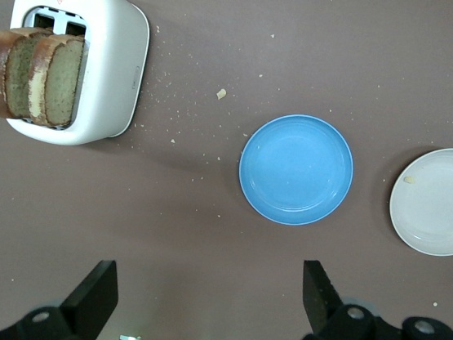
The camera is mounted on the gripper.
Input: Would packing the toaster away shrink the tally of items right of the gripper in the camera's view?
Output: no
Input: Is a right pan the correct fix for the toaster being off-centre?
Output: no
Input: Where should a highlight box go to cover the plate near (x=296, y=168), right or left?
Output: right
